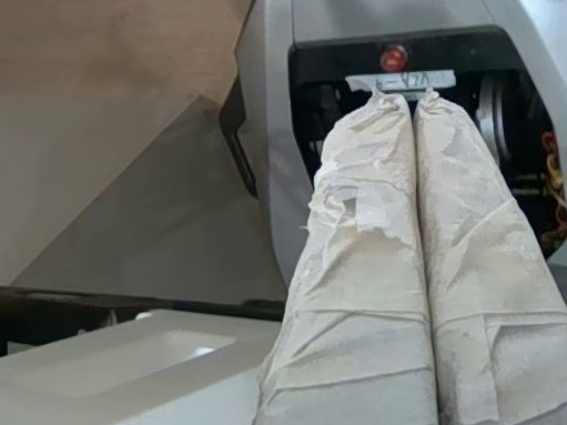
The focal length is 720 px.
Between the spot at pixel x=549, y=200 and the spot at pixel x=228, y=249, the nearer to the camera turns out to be the spot at pixel x=549, y=200.
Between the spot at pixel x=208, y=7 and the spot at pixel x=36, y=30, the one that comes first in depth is the spot at pixel x=208, y=7.
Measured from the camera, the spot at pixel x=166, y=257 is 1.24 m away.
